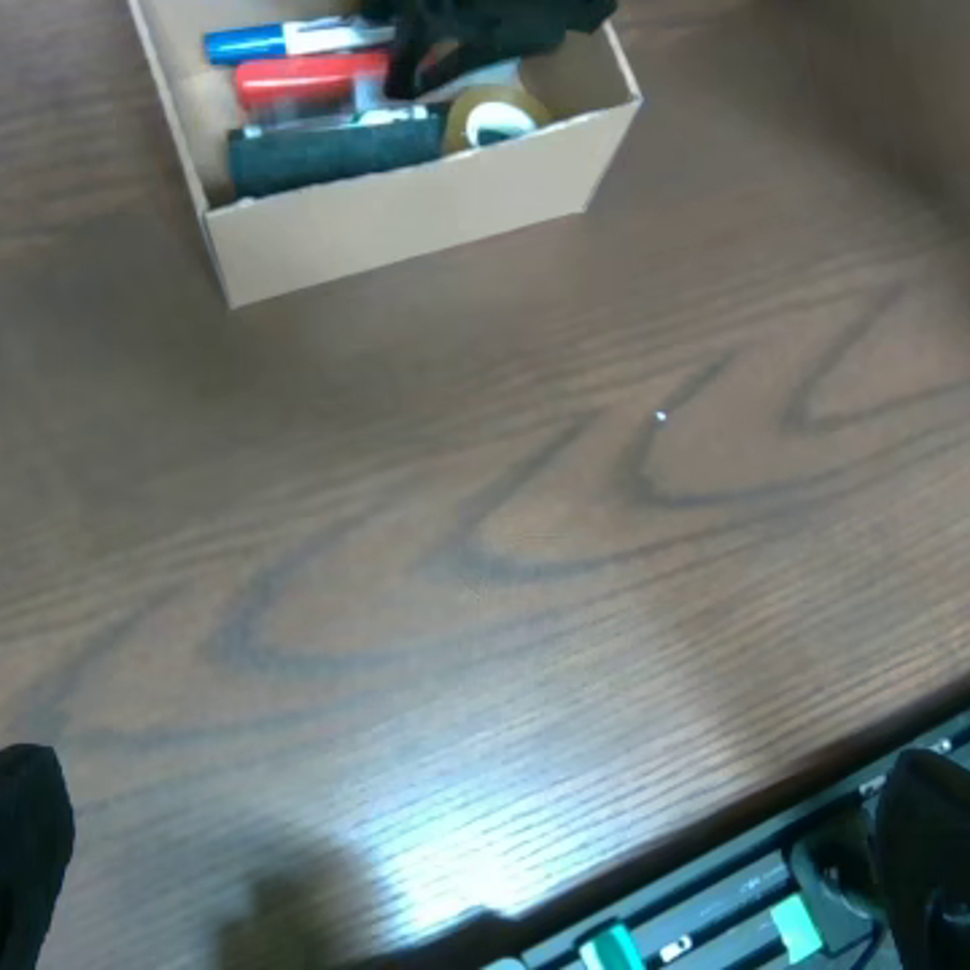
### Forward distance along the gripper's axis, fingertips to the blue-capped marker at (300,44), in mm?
About 411 mm.

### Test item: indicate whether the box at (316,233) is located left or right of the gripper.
Left, judging by the image.

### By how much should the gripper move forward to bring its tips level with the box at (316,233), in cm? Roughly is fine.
Around 32 cm to go.

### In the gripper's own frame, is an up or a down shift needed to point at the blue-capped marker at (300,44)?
It's up.

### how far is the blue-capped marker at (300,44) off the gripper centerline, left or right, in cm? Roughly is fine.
8 cm left or so.

